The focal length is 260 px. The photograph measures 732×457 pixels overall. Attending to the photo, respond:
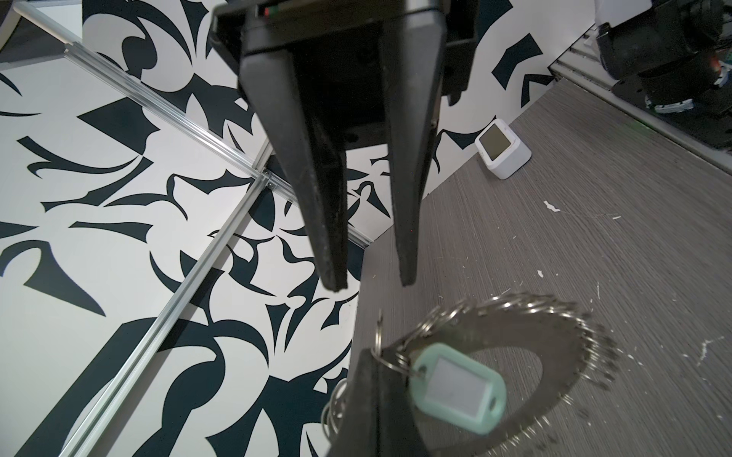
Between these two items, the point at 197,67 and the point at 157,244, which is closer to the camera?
the point at 157,244

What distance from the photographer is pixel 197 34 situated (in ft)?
2.01

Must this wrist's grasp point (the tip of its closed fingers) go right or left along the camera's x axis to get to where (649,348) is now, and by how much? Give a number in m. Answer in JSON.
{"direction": "right", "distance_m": 0.273}

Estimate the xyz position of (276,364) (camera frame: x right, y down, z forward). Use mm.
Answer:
(-226, 313, 584)

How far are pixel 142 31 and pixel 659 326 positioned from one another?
41.91 inches

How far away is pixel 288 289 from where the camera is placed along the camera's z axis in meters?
0.70

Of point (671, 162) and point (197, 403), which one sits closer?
point (671, 162)

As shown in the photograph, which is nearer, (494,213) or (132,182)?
(494,213)

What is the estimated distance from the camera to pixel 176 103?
2.371 feet

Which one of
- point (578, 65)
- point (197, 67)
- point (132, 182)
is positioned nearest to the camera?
point (578, 65)

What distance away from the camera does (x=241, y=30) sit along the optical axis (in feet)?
0.33

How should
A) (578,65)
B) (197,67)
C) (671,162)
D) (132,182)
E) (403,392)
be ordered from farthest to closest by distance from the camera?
(197,67) > (132,182) > (578,65) > (671,162) > (403,392)

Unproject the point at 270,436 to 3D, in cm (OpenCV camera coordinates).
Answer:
(-20.9, 40.4, 50.6)

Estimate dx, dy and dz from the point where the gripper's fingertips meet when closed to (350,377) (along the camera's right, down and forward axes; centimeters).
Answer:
(-6.4, 32.9, 55.9)

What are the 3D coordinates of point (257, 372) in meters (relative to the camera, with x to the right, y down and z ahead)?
(-0.256, 0.311, 0.552)

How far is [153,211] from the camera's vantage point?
58.1 cm

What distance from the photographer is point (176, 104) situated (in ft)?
2.38

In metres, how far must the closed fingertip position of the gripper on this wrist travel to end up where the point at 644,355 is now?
0.32

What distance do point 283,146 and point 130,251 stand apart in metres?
0.64

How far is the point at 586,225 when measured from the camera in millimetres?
361

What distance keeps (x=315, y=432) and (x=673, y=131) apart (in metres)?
0.78

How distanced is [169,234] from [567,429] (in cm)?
75.9

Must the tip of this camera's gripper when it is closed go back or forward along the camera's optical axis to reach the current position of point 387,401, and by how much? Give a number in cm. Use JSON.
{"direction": "back", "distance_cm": 2.6}

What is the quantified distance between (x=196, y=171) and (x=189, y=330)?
400mm

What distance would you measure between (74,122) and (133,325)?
0.46 m

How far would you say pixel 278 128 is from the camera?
0.09 meters

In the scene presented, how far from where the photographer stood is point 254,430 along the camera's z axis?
49.7 cm
